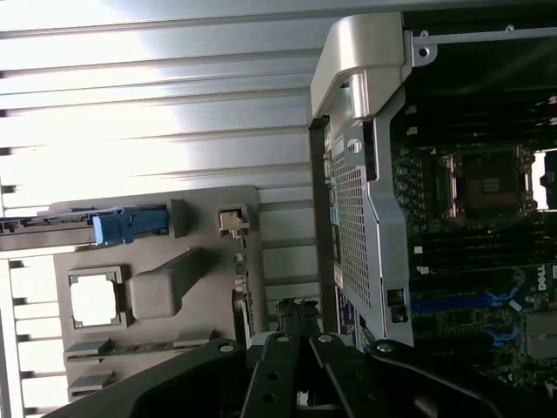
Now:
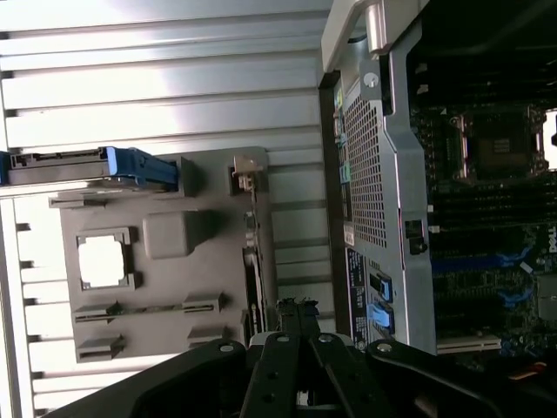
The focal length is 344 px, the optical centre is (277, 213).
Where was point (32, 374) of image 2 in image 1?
[25, 409]
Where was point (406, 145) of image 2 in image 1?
[388, 214]
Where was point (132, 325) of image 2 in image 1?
[124, 362]
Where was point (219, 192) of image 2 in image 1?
[210, 232]
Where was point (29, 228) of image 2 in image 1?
[22, 265]
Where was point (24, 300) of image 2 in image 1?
[17, 336]
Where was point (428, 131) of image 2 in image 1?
[418, 171]
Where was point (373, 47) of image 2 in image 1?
[357, 115]
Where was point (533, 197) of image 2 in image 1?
[522, 236]
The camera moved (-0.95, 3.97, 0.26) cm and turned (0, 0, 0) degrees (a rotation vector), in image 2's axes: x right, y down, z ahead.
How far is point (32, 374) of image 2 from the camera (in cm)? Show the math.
In image 1: (25, 409)
Lens distortion: small
With the camera's turn undone = (25, 409) rotated by (0, 0, 0) degrees = (25, 409)
Parallax in y = 409 - 374 = 35 px
Pixels from centre = 409 - 213 = 196 px
Depth = (focal length × move down - pixels from centre × move ahead) / parallax = (344 × 3.97 - 196 × 0.26) / 35 = (1365.68 - 50.96) / 35 = 1314.72 / 35 = 37.6 cm
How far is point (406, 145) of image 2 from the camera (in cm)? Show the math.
In image 1: (388, 214)
Lens distortion: small
With the camera's turn undone = (388, 214) rotated by (0, 0, 0) degrees = (388, 214)
Parallax in y = 214 - 145 = 69 px
Pixels from centre = 214 - 213 = 1 px
Depth = (focal length × move down - pixels from centre × move ahead) / parallax = (344 × 3.97 - 1 × 0.26) / 69 = (1365.68 - 0.26) / 69 = 1365.42 / 69 = 19.8 cm
